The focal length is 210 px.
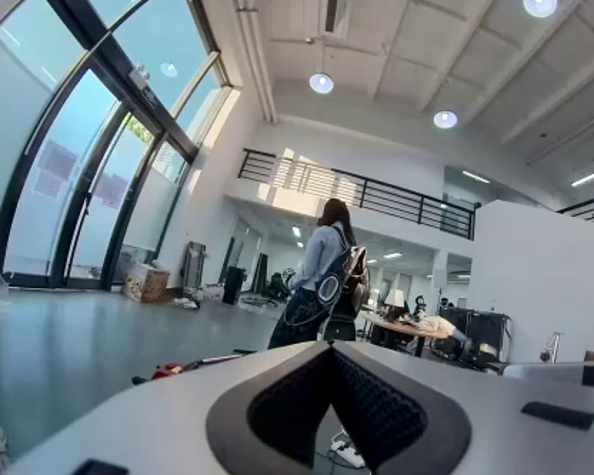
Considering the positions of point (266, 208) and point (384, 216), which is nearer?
point (384, 216)

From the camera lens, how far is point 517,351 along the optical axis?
2.493 metres

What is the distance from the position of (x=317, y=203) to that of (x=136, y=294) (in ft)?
12.962

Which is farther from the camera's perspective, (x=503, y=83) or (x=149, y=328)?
(x=503, y=83)

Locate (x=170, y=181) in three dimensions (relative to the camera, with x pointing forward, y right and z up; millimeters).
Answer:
(3649, -2274, 985)

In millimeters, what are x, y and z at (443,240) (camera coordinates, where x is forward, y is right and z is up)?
(4855, 3774, -69)

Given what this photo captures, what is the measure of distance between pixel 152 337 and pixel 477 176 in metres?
8.109

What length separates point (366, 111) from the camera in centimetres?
534.9

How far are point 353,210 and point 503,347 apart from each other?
14.182 ft

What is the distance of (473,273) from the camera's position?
14.642 ft

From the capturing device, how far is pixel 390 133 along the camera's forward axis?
5225 millimetres

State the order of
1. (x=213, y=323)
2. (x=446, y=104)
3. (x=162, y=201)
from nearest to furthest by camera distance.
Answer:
(x=213, y=323) < (x=162, y=201) < (x=446, y=104)

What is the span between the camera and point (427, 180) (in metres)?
5.183

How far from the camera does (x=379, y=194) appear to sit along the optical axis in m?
5.170

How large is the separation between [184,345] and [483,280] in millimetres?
5972

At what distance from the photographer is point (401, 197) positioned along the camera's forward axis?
200.04 inches

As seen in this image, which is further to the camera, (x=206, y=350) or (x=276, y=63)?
(x=276, y=63)

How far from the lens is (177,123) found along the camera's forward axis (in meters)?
3.241

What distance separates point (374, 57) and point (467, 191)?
5.218m

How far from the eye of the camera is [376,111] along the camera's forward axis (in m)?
5.340

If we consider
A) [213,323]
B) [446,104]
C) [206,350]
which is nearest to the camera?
[206,350]

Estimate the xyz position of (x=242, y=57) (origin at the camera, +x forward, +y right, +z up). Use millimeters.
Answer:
(3708, -1229, 3645)

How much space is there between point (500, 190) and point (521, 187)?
782 millimetres
